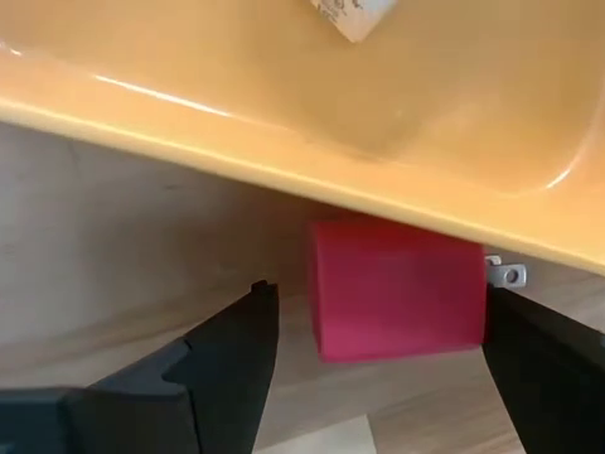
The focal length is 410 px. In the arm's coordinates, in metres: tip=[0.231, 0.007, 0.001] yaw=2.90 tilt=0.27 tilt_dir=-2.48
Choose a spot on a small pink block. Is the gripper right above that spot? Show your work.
Small pink block: pixel (400, 305)
Going straight down, the gripper lands at: (383, 297)
Offset right in the image ~ -0.001 m
Offset up in the image ~ 0.003 m
Image right, in the arm's axes = (cos(yaw), sin(yaw)) = (cos(2.90), sin(2.90)) = (-0.971, 0.239)
Image up, in the arm's axes = (-sin(yaw), cos(yaw)) = (-0.239, -0.971)
Move = offset right * image right + offset up * image up = -0.001 * (-0.971, 0.239) + 0.003 * (-0.239, -0.971) = (0.000, -0.003) m
New position = tip + move = (0.231, 0.007) + (0.000, -0.003) = (0.231, 0.004) m
Distance to move = sqrt(0.000**2 + (-0.003)**2) = 0.003 m
Lined up (within 0.02 m)? 0.003 < 0.02, so yes
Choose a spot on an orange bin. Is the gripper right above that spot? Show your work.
Orange bin: pixel (313, 114)
Going straight down, the gripper lands at: (383, 297)
Offset right in the image ~ -0.017 m
Offset up in the image ~ 0.049 m
Image right, in the arm's axes = (cos(yaw), sin(yaw)) = (cos(2.90), sin(2.90)) = (-0.971, 0.239)
Image up, in the arm's axes = (-sin(yaw), cos(yaw)) = (-0.239, -0.971)
Move = offset right * image right + offset up * image up = -0.017 * (-0.971, 0.239) + 0.049 * (-0.239, -0.971) = (0.005, -0.052) m
New position = tip + move = (0.231, 0.007) + (0.005, -0.052) = (0.236, -0.045) m
Distance to move = sqrt(0.005**2 + (-0.052)**2) = 0.052 m
Lined up (within 0.02 m)? 0.052 >= 0.02, so no
